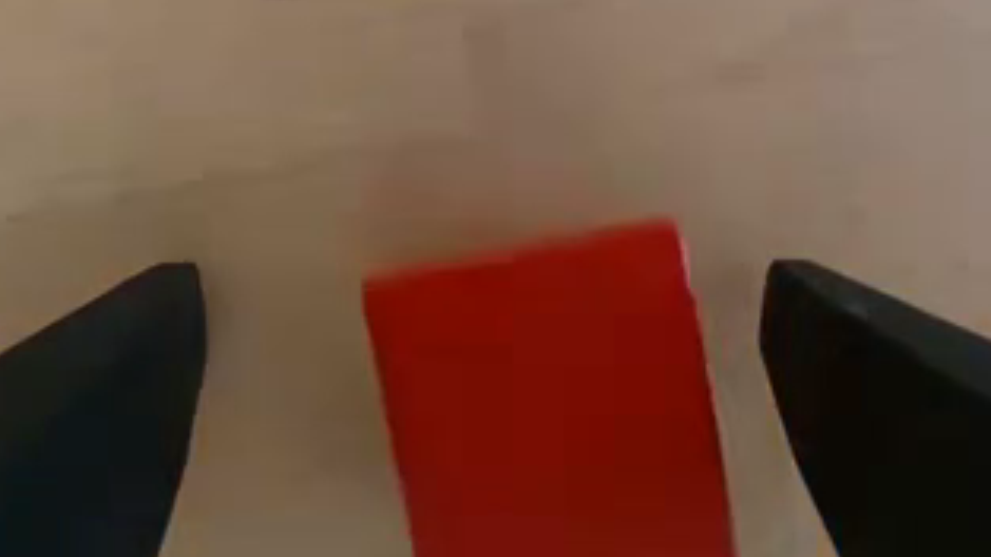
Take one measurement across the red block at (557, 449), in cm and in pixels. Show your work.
Real size: about 2.7 cm
Edges: (401, 482), (714, 418)
Apparent size = sqrt((714 - 401)^2 + (482 - 418)^2) = 319 px
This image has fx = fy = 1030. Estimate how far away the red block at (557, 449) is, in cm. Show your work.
Distance from the camera = focal length * real size / apparent size = 1030 * 2.7 / 319 = 8.7 cm
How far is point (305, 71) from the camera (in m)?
0.100
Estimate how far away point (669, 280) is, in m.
0.086
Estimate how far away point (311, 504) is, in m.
0.106
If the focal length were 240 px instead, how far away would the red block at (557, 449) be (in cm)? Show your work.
Distance from the camera = focal length * real size / apparent size = 240 * 2.7 / 319 = 2.0 cm
